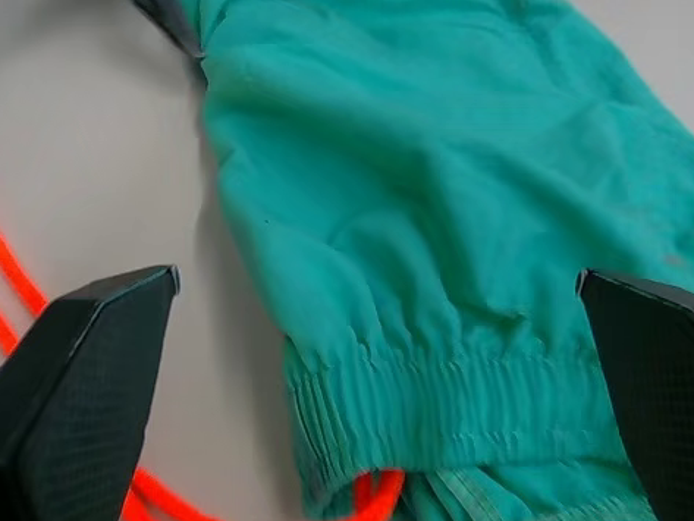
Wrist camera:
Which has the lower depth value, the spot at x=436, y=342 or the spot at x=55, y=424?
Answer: The spot at x=55, y=424.
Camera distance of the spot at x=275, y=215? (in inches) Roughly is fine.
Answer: 7 in.
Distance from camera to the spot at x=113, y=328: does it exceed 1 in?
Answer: Yes.
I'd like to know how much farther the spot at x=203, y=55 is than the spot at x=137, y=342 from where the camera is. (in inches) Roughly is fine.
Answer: 6 in.
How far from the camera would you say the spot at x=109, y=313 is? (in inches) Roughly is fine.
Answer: 3 in.
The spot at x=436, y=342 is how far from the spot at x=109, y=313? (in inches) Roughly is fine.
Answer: 4 in.
